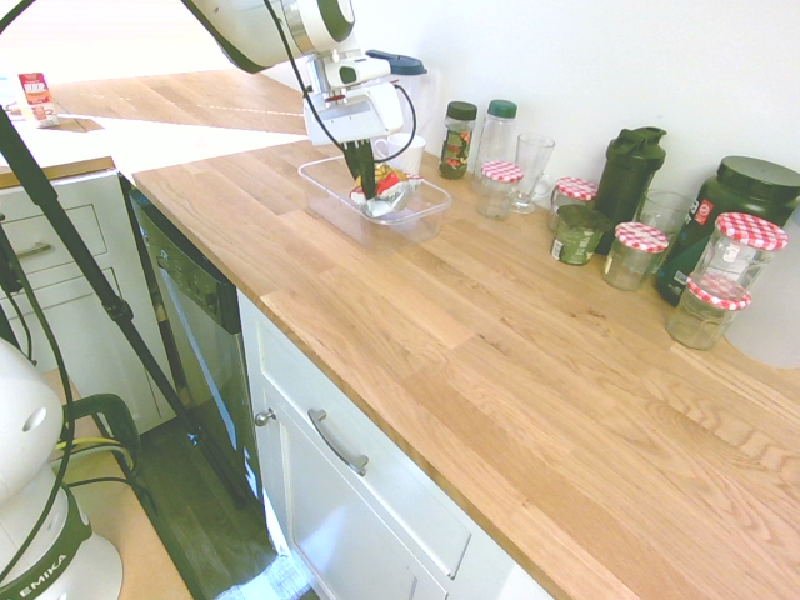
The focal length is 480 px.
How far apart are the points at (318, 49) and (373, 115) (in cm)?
11.6
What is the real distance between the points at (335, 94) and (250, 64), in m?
0.13
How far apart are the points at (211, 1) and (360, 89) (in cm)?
22.2
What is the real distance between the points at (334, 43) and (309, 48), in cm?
3.4
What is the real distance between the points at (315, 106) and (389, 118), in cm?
16.0
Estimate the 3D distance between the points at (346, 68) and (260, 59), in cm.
11.9
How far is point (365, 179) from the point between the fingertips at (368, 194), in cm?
3.2
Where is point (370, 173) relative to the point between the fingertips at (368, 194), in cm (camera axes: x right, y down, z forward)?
0.6, -3.1, -2.2
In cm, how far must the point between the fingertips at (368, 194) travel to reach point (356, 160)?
6.1
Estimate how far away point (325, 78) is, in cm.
71.6
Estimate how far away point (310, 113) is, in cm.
81.0
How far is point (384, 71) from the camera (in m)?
0.70
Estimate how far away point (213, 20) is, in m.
0.57
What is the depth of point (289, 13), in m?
0.60
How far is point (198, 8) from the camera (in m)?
0.54
